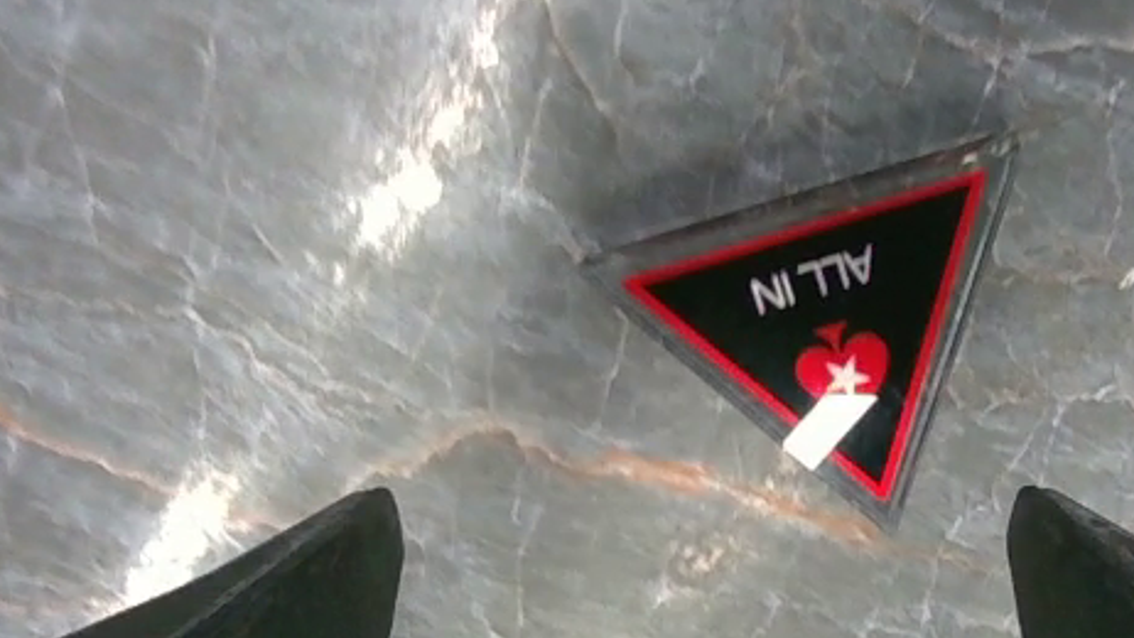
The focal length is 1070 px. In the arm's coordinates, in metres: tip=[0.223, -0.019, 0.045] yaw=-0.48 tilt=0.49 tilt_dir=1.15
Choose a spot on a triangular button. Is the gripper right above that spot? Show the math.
Triangular button: pixel (803, 295)
Going straight down, the gripper lands at: (711, 409)
Error right in the picture ≈ 0.015 m
Error up in the picture ≈ 0.024 m
Picture right, in the arm's axes = (cos(yaw), sin(yaw)) = (cos(-0.48), sin(-0.48)) = (0.887, -0.462)
Picture up, in the arm's axes = (-sin(yaw), cos(yaw)) = (0.462, 0.887)
Move = error right × picture right + error up × picture up = 0.015 × (0.887, -0.462) + 0.024 × (0.462, 0.887) = (0.024, 0.014) m
New position = tip + move = (0.223, -0.019) + (0.024, 0.014) = (0.247, -0.005) m
Distance to move = √(0.024² + 0.014²) = 0.028 m
Lined up (within 0.02 m)? 0.028 ≥ 0.02, so no
